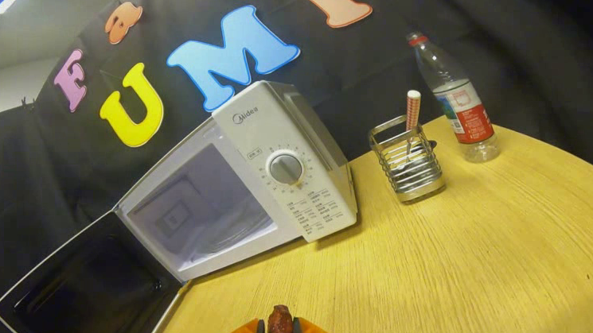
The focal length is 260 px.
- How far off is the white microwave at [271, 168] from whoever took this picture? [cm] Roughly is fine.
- 31 cm
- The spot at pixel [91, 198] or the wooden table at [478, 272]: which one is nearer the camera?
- the wooden table at [478, 272]
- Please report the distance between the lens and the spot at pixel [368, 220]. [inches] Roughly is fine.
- 13 in
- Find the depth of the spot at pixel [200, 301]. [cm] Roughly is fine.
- 35 cm
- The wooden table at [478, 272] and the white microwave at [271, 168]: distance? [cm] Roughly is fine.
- 26 cm
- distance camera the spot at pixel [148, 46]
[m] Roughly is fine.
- 0.75 m
